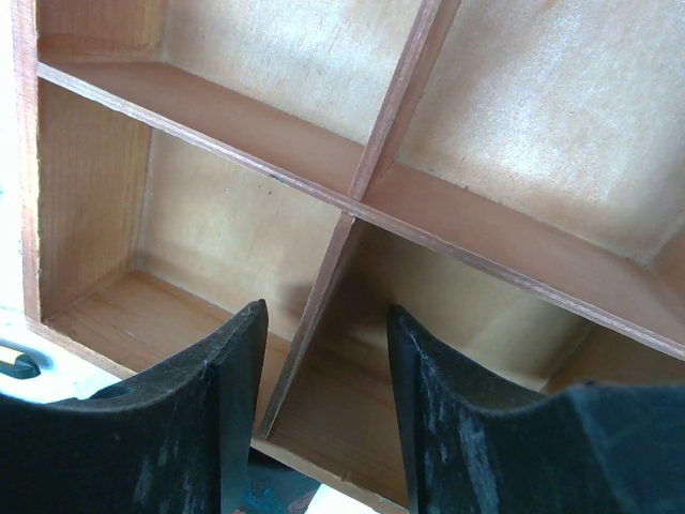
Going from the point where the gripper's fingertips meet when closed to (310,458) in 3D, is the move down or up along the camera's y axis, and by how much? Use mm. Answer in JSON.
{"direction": "down", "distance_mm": 41}

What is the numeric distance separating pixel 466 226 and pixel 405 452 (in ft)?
0.198

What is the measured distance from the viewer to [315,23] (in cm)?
12.1

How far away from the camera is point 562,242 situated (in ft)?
0.390

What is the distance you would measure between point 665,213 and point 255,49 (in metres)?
0.129

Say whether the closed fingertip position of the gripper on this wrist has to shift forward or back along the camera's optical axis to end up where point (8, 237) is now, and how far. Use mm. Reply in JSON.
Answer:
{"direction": "forward", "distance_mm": 44}

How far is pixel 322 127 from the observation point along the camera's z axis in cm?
13.3

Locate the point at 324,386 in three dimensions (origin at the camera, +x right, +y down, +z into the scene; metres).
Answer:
(-0.008, 0.045, 0.150)

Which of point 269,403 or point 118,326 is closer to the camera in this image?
point 269,403

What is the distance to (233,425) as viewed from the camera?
0.097 metres

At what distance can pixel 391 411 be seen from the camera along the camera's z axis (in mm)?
151

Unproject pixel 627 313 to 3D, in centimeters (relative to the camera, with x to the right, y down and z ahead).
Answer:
(6.5, 1.2, 9.5)

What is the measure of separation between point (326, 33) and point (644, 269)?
11.6 centimetres

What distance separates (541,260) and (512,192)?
3.1 cm

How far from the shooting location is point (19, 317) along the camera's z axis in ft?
0.710

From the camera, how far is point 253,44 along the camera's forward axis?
128 millimetres

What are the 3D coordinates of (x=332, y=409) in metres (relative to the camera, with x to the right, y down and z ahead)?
(-0.005, 0.051, 0.144)

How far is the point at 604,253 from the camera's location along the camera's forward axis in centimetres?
12.3

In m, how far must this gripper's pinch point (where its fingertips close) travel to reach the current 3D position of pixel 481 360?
0.057

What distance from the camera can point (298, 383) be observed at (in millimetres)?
146

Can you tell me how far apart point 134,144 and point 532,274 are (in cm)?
13.2

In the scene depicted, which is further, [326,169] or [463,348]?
[463,348]

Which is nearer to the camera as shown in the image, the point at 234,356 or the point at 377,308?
the point at 234,356

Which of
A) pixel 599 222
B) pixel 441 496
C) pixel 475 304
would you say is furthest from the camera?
pixel 475 304

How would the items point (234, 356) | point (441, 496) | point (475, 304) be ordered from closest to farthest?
point (441, 496), point (234, 356), point (475, 304)

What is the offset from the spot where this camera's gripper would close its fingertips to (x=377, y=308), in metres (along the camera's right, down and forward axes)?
(0.017, -0.002, 0.004)

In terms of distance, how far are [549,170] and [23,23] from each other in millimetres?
138
